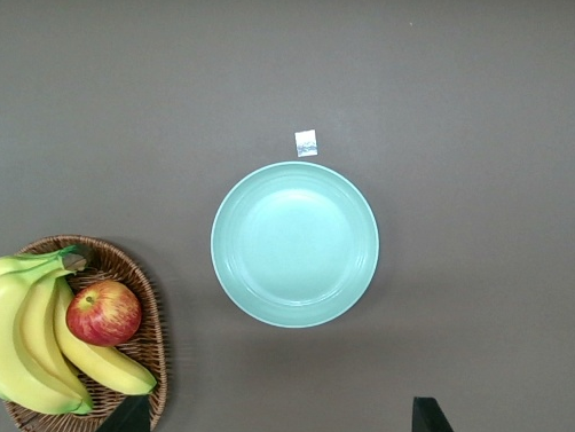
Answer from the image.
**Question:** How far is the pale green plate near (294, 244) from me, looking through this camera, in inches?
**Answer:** Looks like 21.4 in.

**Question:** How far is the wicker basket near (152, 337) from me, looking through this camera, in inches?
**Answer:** Looks like 21.3 in.

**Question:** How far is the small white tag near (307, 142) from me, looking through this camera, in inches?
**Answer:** Looks like 21.4 in.

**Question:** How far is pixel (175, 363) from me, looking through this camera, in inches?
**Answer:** Looks like 22.3 in.

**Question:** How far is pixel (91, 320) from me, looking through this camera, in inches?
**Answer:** Looks like 19.6 in.

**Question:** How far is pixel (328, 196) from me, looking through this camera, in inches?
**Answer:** Looks like 21.2 in.

